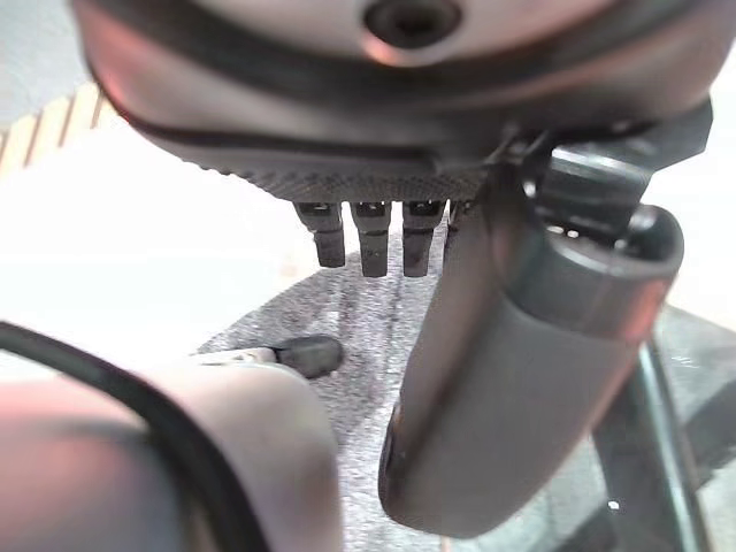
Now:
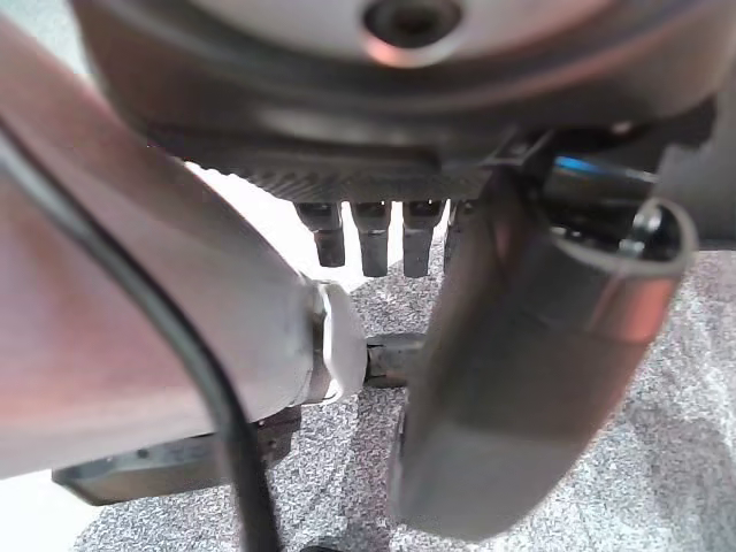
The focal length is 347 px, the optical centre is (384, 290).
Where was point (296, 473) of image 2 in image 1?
hidden
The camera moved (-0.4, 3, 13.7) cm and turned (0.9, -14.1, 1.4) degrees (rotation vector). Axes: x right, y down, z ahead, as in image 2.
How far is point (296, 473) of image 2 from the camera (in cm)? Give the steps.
Match in image 1: hidden, so can't triangulate
Depth by eye ~ 42.8 cm
